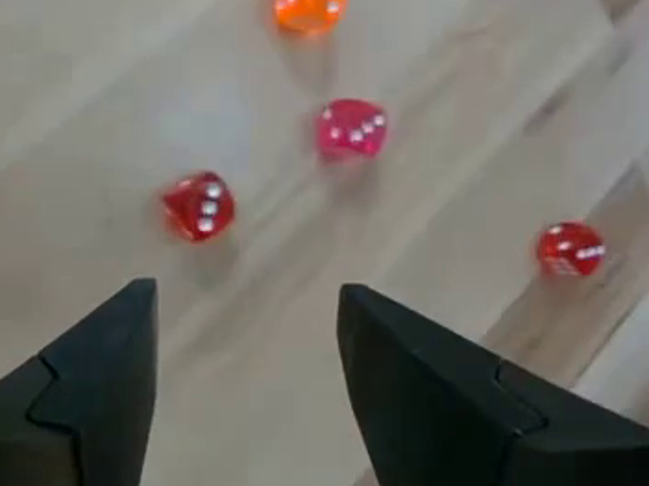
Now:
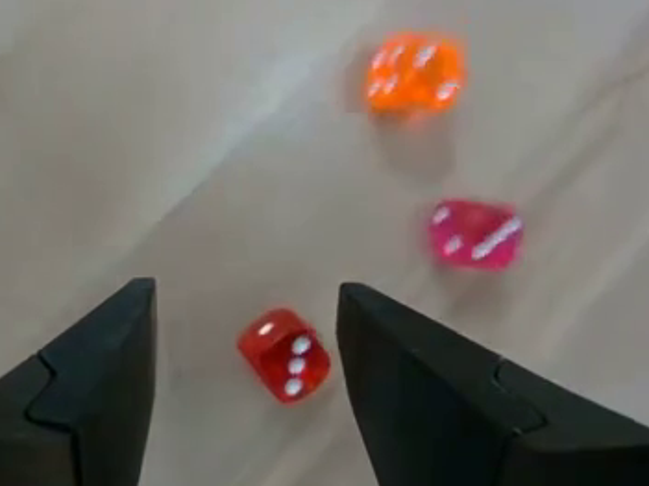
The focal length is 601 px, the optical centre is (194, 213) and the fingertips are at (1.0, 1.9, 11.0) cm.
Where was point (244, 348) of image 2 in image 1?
[163, 195]
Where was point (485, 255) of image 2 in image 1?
[359, 141]
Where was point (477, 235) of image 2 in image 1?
[354, 126]
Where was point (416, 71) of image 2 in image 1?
out of view
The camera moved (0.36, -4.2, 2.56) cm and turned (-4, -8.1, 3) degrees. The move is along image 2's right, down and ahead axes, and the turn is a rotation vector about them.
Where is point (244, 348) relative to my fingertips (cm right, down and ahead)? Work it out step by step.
Match in image 1: (163, 195)
Lens distortion: small
Corrected for the turn = (163, 195) rotated by (4, 8.1, -3) degrees = (246, 152)
Disparity in y = 152 - 348 = -196 px
Pixels from centre = 152 - 213 = -61 px
Depth = (focal length * move down - pixels from centre * move ahead) / disparity = (601 * (-4.2) - (-61) * 2.56) / (-196) = (-2524.2 - (-156.16)) / (-196) = -2368.04 / (-196) = 12.1 cm
Right of the camera = (x - centre x) * depth / focal length = (244 - 194) * 12.1 / 601 = 1.0 cm
Down from the camera = (y - centre y) * depth / focal length = (348 - 213) * 12.1 / 601 = 2.7 cm
Offset = (right, down, depth) - fingertips = (1.0, 2.7, 12.1) - (1.0, 1.9, 11.0) = (0.0, 0.8, 1.1) cm
Is that point where the fingertips would close? maybe
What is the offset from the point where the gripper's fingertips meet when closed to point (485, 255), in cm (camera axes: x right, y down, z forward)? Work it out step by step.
Match in image 1: (359, 141)
Lens distortion: small
Corrected for the turn = (359, 141) rotated by (4, 8.1, -3) degrees = (452, 82)
Disparity in y = 82 - 255 = -173 px
Pixels from centre = 82 - 213 = -131 px
Depth = (focal length * move down - pixels from centre * move ahead) / disparity = (601 * (-4.2) - (-131) * 2.56) / (-173) = (-2524.2 - (-335.36)) / (-173) = -2188.84 / (-173) = 12.7 cm
Right of the camera = (x - centre x) * depth / focal length = (485 - 194) * 12.7 / 601 = 6.1 cm
Down from the camera = (y - centre y) * depth / focal length = (255 - 213) * 12.7 / 601 = 0.9 cm
Offset = (right, down, depth) - fingertips = (6.1, 0.9, 12.7) - (1.0, 1.9, 11.0) = (5.1, -1.0, 1.7) cm
Is that point where the fingertips would close? no
